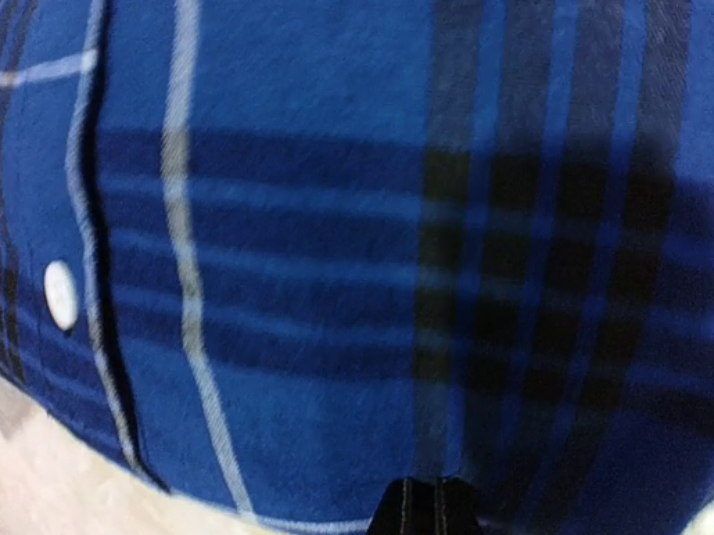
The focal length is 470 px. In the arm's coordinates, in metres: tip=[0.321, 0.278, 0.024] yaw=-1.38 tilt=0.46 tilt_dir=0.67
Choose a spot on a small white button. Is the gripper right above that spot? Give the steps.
Small white button: pixel (61, 297)
Where the gripper would land: (422, 501)
Offset right in the image ~ -0.061 m
Offset up in the image ~ 0.047 m
Image right, in the arm's axes = (cos(yaw), sin(yaw)) = (cos(-1.38), sin(-1.38)) = (0.190, -0.982)
Image up, in the arm's axes = (-sin(yaw), cos(yaw)) = (0.982, 0.190)
Move = offset right * image right + offset up * image up = -0.061 * (0.190, -0.982) + 0.047 * (0.982, 0.190) = (0.035, 0.069) m
New position = tip + move = (0.321, 0.278) + (0.035, 0.069) = (0.356, 0.347) m
Length of the move = sqrt(0.035**2 + 0.069**2) = 0.077 m
Lined up (within 0.02 m)? 0.077 >= 0.02, so no
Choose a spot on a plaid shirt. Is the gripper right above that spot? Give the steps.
Plaid shirt: pixel (429, 203)
Where the gripper would land: (422, 501)
Offset right in the image ~ 0.008 m
Offset up in the image ~ 0.061 m
Image right, in the arm's axes = (cos(yaw), sin(yaw)) = (cos(-1.38), sin(-1.38)) = (0.190, -0.982)
Image up, in the arm's axes = (-sin(yaw), cos(yaw)) = (0.982, 0.190)
Move = offset right * image right + offset up * image up = 0.008 * (0.190, -0.982) + 0.061 * (0.982, 0.190) = (0.061, 0.004) m
New position = tip + move = (0.321, 0.278) + (0.061, 0.004) = (0.382, 0.282) m
Length of the move = sqrt(0.061**2 + 0.004**2) = 0.061 m
Lined up (within 0.02 m)? 0.061 >= 0.02, so no
